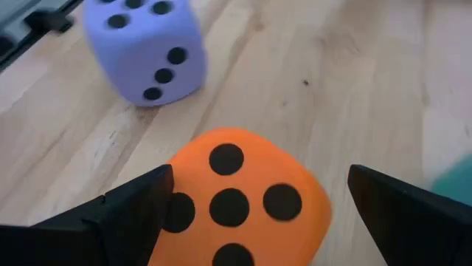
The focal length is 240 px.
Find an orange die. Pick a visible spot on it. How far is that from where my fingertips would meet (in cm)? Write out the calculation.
Where the fingertips would meet: at (262, 176), depth ≈ 10.9 cm
Orange die: at (248, 219), depth ≈ 9.0 cm
Forward = object depth − fingertip depth = 9.0 − 10.9 = -1.9 cm
Right of the fingertips ≈ -0.7 cm
Down from the fingertips ≈ 1.3 cm
Total distance = √(forward² + right² + down²) = √((-1.9)² + (-0.7)² + 1.3²) = 2.4 cm
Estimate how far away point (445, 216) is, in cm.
6.2
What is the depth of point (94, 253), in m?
0.058
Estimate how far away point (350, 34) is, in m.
0.251
